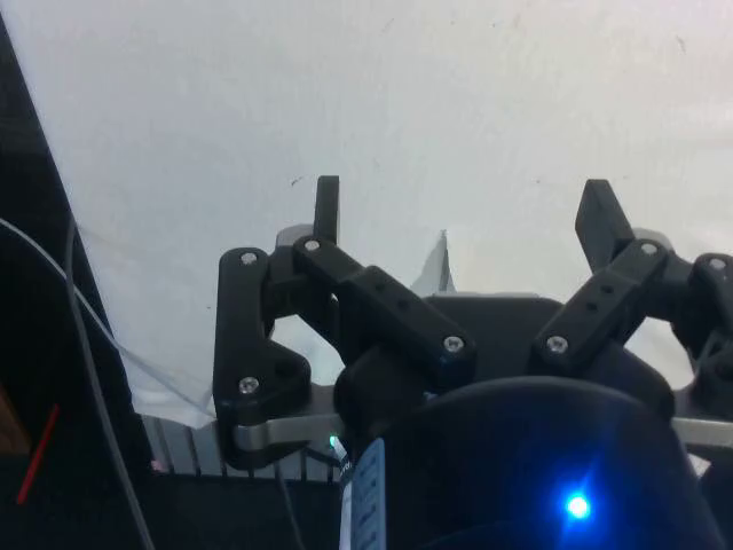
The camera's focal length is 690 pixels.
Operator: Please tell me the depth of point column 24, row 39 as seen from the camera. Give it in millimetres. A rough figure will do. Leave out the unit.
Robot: 572
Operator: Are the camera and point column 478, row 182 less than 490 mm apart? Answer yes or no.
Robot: No.
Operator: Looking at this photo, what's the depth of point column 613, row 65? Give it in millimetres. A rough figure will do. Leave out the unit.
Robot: 563
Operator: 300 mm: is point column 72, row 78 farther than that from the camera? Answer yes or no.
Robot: Yes.
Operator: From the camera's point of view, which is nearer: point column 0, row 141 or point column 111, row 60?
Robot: point column 111, row 60
